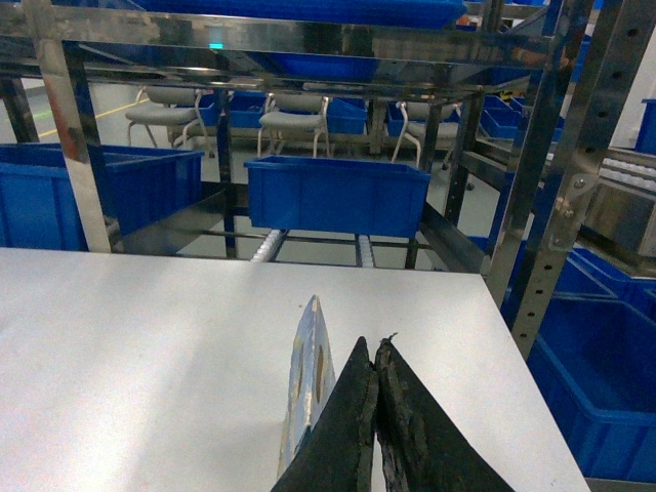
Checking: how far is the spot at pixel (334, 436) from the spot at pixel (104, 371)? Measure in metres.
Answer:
0.470 m.
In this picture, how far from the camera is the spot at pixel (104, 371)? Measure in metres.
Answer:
0.449 m.
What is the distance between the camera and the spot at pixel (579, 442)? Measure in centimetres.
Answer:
73.6 cm.
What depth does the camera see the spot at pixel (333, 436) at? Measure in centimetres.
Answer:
6.8 cm.
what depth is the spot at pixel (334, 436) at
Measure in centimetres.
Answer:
6.8 cm.
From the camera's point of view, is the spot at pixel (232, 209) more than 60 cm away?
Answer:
Yes.
